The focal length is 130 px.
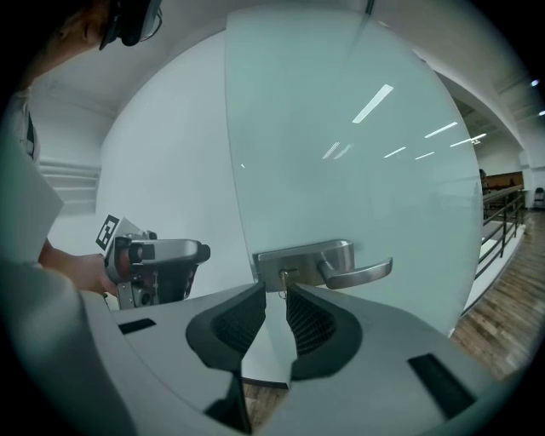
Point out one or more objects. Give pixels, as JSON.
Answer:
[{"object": "frosted glass door", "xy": [358, 154]}]

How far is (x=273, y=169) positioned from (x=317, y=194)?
8.2cm

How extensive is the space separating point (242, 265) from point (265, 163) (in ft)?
0.613

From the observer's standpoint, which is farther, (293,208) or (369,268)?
(293,208)

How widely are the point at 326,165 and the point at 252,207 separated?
0.470ft

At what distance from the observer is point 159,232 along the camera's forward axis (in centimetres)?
24.9

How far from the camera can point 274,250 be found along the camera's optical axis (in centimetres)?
21.3

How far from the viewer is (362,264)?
200 mm

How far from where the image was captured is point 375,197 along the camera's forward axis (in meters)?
0.195

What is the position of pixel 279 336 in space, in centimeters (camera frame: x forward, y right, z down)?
(23.6, 1.1, 27.5)

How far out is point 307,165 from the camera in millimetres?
201

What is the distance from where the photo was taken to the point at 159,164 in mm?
241

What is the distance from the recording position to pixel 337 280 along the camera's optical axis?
5.66 inches

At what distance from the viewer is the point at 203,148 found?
0.224m

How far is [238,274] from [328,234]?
182mm

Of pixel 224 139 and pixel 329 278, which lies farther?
pixel 224 139

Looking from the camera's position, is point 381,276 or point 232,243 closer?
point 381,276

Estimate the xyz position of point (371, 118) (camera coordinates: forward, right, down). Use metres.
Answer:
(0.187, 0.199, -0.206)
